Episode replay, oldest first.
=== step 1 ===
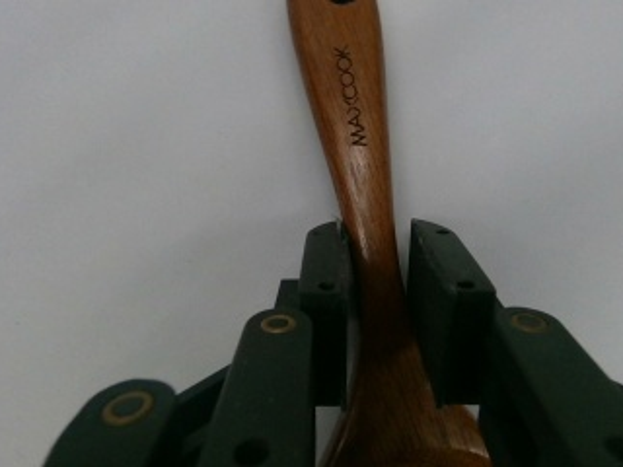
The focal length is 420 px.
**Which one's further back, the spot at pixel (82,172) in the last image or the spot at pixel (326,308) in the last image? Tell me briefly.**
I'd go with the spot at pixel (82,172) in the last image.

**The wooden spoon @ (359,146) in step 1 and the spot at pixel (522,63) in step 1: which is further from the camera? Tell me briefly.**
The spot at pixel (522,63) in step 1.

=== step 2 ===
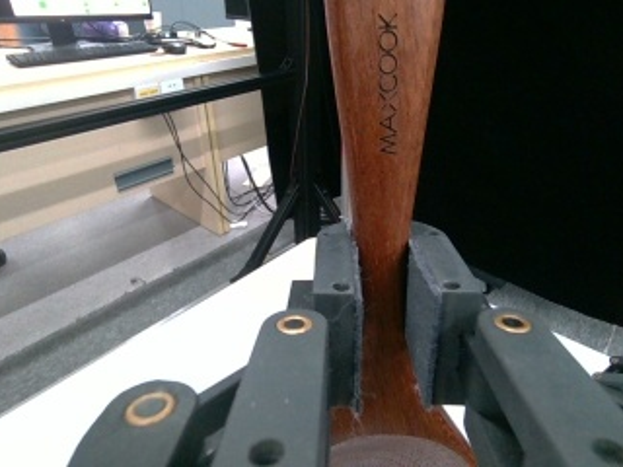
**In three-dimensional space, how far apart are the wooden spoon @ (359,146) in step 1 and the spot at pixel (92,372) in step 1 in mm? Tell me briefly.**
Straight line: 92 millimetres.

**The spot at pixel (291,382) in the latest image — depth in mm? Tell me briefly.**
Maybe 57 millimetres.

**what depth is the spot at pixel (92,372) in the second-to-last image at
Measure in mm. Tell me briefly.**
Estimated at 115 millimetres.

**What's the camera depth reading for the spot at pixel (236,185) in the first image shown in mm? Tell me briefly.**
The spot at pixel (236,185) in the first image shown sits about 117 millimetres away.

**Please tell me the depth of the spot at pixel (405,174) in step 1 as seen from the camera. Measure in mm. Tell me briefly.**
It's 116 millimetres away.

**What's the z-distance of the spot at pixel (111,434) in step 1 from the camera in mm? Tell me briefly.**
52 millimetres.

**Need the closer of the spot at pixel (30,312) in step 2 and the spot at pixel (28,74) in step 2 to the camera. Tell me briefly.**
The spot at pixel (28,74) in step 2, I think.

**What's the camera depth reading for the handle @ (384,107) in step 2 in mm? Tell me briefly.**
That's 78 millimetres.

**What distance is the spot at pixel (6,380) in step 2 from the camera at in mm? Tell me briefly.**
Approximately 1272 millimetres.

